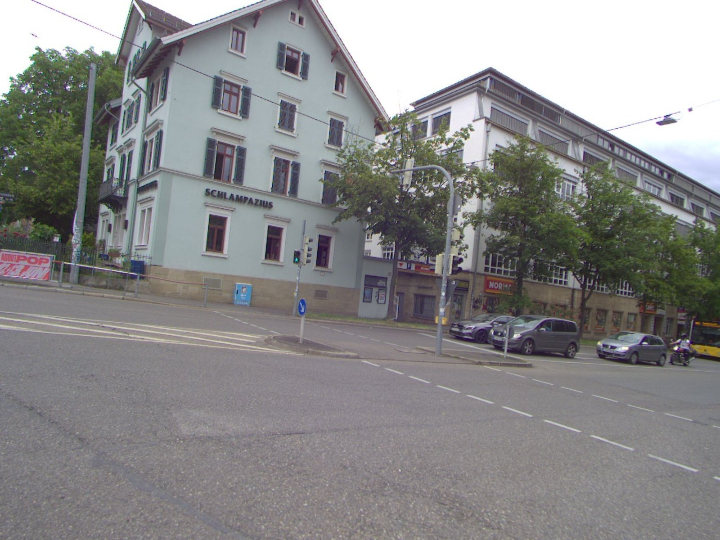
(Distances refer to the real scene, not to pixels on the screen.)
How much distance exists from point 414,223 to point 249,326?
11.0 meters

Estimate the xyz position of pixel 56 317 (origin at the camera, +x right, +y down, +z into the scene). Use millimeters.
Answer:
(-7090, 1059, 10387)

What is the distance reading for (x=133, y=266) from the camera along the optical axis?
20.8 m

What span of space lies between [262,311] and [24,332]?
46.9ft

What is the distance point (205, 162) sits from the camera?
21.7 m

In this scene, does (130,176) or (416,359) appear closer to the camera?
(416,359)

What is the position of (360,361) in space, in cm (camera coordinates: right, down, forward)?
(2, 195, 984)

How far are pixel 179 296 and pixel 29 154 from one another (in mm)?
22877

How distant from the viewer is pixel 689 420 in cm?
852

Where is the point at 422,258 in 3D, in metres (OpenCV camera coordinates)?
(4.15, -0.72, 29.59)

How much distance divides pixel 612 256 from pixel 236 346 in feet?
94.0

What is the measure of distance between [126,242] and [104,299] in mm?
8875

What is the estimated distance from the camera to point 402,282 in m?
35.5

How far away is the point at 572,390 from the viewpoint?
10255 millimetres

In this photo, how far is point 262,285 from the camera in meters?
23.4

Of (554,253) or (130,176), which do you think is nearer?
(130,176)

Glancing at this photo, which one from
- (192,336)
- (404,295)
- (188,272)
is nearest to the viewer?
(192,336)

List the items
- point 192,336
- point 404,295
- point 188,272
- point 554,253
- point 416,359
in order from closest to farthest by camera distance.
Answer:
point 192,336, point 416,359, point 188,272, point 554,253, point 404,295

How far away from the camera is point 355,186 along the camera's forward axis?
70.2 ft

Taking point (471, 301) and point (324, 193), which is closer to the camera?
point (324, 193)

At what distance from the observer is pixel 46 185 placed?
33079mm

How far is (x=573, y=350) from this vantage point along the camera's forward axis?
19.2 m

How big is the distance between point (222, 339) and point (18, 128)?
36049mm
